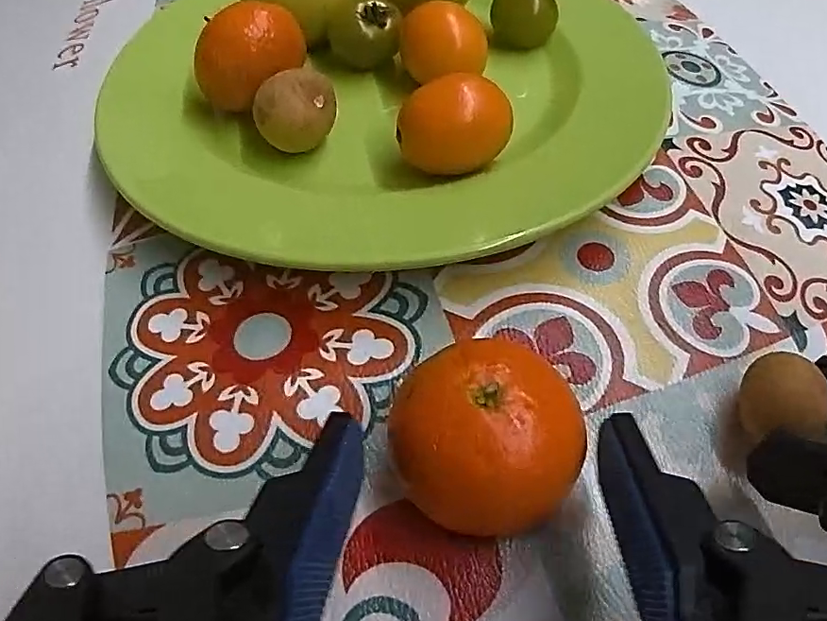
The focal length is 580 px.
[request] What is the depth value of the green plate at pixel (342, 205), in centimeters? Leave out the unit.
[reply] 15.8
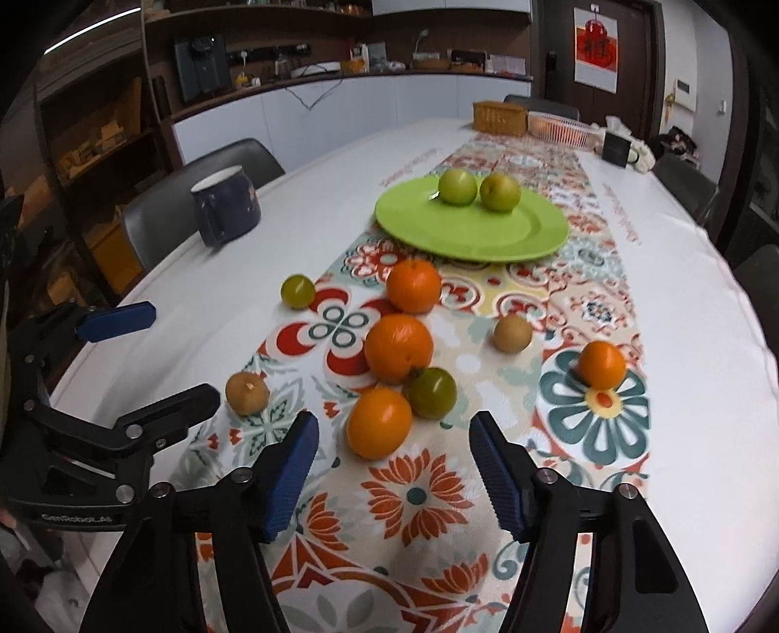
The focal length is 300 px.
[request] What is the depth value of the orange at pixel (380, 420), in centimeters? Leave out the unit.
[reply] 14.1
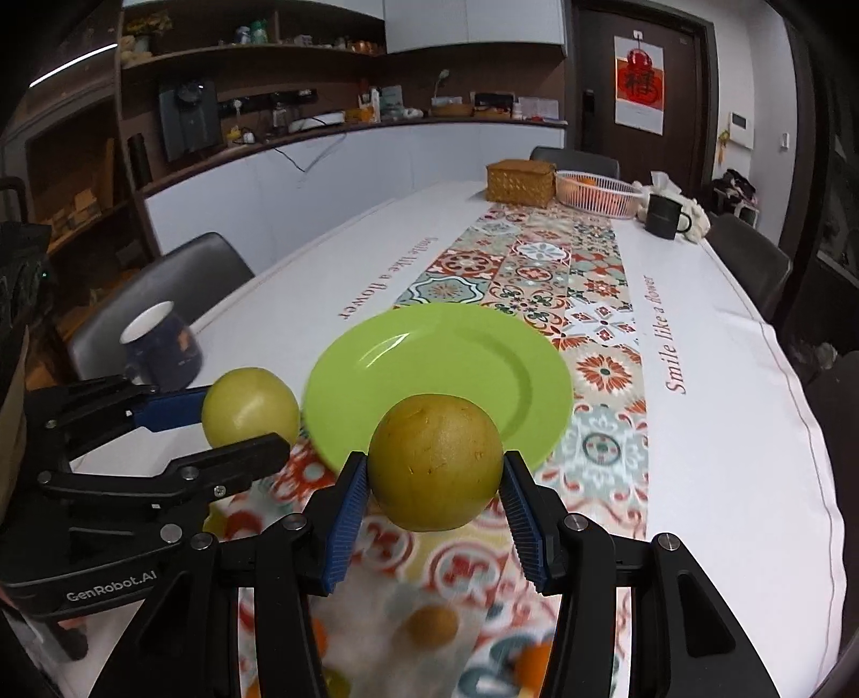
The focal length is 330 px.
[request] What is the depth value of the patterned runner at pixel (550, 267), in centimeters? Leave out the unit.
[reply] 45.1
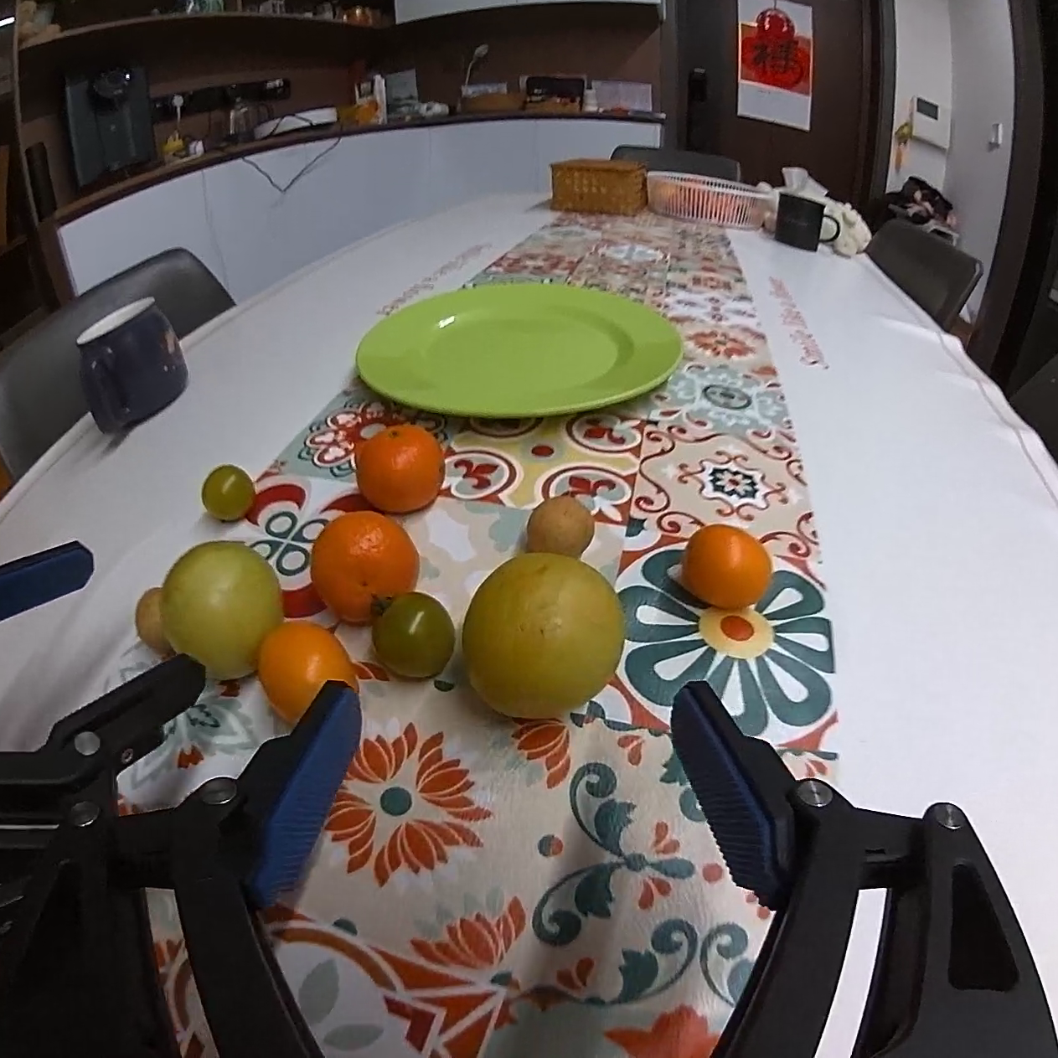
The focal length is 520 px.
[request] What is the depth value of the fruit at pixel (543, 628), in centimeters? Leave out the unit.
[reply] 13.6
